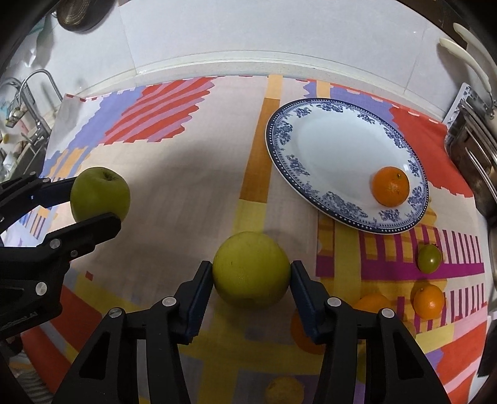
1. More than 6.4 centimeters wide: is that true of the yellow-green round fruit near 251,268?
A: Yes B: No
B
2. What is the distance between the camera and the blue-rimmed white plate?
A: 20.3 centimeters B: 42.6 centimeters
A
